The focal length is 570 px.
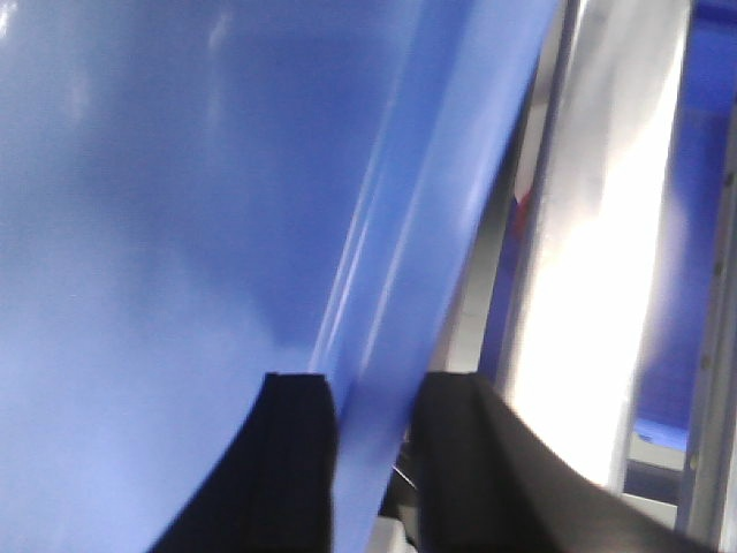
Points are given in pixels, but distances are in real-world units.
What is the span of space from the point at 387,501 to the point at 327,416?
13.4 cm

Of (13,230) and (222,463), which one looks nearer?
(222,463)

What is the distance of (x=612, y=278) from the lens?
17.8cm

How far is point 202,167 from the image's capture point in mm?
165

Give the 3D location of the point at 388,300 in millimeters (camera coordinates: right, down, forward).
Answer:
(4, 8, 103)

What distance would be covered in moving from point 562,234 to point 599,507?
124 mm

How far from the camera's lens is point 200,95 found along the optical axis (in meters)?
0.164

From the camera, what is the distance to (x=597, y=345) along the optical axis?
0.572 ft

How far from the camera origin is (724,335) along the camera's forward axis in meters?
0.246

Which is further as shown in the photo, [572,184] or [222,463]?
[572,184]

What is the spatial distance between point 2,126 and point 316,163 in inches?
3.57

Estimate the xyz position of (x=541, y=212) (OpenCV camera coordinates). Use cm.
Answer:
(5.6, -1.4, 18.3)

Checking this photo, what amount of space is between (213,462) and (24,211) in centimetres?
9.1

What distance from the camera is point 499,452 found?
0.083 meters

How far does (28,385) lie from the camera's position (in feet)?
0.546

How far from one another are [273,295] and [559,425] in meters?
0.093

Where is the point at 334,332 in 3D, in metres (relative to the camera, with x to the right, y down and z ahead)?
(-0.009, 0.021, 0.162)

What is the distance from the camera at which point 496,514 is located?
0.073m

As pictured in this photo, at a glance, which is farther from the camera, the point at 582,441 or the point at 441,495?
the point at 582,441

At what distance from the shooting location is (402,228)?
0.101 metres
